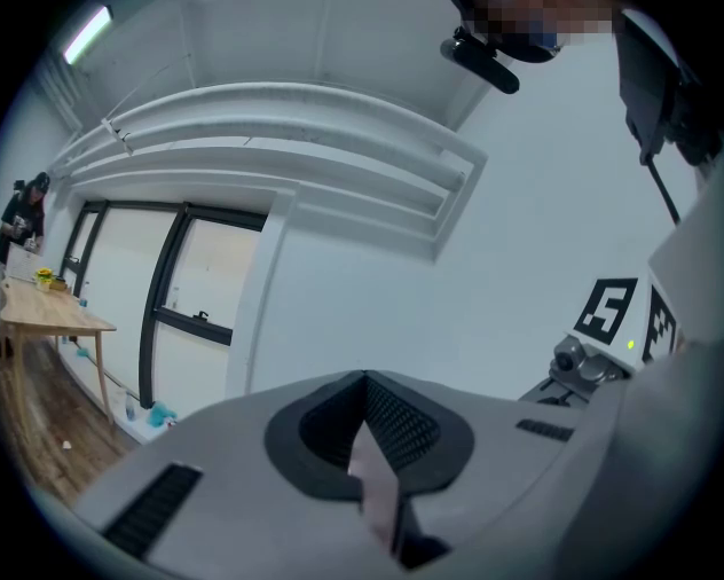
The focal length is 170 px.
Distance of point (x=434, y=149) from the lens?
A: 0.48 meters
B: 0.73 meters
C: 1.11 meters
C
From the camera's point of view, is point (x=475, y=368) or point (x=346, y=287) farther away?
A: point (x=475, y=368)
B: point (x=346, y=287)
B
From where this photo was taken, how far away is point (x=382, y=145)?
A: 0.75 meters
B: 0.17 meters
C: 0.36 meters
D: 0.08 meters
A
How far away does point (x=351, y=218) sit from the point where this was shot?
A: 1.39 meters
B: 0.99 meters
B
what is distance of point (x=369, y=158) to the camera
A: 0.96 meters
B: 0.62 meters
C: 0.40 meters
A
